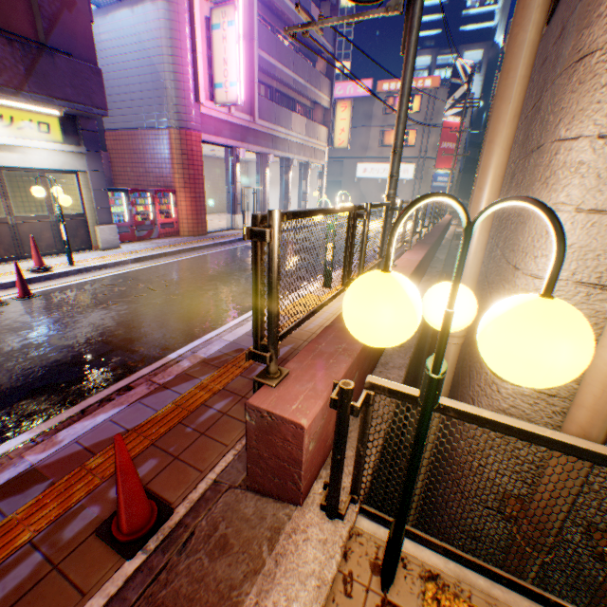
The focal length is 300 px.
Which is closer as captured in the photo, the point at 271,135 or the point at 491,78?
the point at 271,135

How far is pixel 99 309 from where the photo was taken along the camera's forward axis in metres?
6.56

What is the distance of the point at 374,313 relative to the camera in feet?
3.22

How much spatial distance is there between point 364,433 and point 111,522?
204cm

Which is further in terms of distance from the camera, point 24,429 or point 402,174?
point 402,174

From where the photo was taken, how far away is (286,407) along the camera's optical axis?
214 cm

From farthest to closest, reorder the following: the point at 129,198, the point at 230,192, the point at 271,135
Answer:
the point at 271,135, the point at 230,192, the point at 129,198

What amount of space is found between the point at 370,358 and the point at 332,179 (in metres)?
35.5

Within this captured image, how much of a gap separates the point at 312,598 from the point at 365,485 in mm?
744

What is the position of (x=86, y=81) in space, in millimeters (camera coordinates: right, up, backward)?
(-6148, 6309, -8609)

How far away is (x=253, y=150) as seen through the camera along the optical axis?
17.0m

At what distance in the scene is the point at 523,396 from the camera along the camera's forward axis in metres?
2.17

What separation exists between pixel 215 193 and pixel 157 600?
26.6 metres

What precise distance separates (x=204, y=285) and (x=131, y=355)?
12.2 ft

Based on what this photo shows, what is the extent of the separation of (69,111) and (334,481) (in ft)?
38.5

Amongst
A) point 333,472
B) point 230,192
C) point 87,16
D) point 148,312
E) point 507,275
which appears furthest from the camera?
point 230,192

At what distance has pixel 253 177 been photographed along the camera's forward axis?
28703 millimetres

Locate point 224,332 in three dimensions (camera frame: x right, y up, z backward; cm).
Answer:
(-152, -55, -582)

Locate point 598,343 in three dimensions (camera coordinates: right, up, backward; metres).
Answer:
(1.61, -0.22, -1.65)

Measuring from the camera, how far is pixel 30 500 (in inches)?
96.7

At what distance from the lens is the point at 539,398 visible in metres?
2.12

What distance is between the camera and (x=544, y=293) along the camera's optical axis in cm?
86

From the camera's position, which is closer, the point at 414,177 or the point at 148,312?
the point at 148,312
